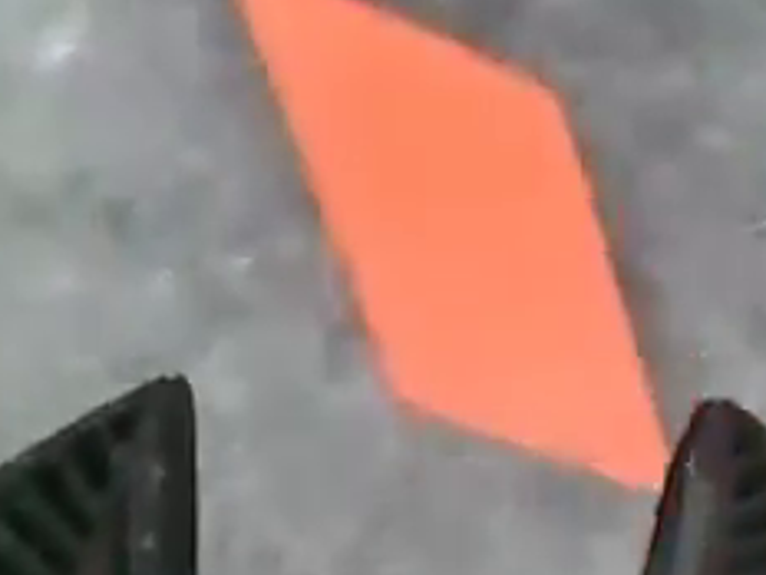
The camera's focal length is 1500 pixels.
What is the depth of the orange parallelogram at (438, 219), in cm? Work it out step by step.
Actual size ≈ 2.8 cm
Edges: (341, 257), (581, 164)
Size in the image = √((581 - 341)² + (257 - 164)²) = 257 px
Distance = focal length × actual size / size in the image = 1500 × 2.8 / 257 = 16.3 cm
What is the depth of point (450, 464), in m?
0.17
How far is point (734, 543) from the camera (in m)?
0.11
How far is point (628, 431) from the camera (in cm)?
17.2
